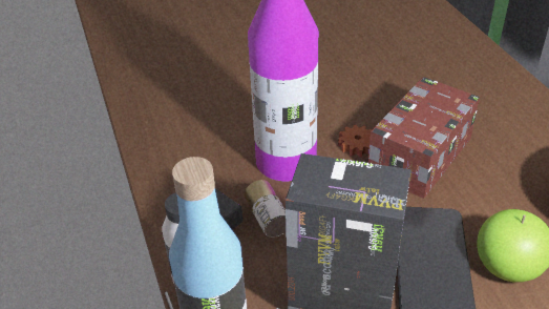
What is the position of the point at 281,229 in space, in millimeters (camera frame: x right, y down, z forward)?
(8, 83, 745)

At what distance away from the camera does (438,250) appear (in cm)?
71.8

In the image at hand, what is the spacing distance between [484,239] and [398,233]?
0.542 feet

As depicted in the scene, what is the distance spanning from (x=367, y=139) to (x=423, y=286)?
227 mm

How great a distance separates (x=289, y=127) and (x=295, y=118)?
1.4 centimetres

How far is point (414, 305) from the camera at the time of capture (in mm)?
668

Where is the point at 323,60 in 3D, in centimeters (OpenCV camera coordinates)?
(7.4, -14.1, 100.2)

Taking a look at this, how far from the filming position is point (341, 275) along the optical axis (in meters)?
0.61

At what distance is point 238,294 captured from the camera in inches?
22.64

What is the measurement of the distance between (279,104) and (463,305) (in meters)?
0.28

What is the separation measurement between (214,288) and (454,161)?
406 mm

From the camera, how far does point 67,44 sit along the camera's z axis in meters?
2.64

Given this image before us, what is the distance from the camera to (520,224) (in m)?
0.66

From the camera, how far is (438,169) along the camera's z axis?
2.583ft

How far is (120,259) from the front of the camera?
182.9 cm

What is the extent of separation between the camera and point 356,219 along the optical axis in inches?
21.84

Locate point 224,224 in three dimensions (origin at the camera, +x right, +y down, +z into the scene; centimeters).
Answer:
(-4.0, 5.6, 53.8)
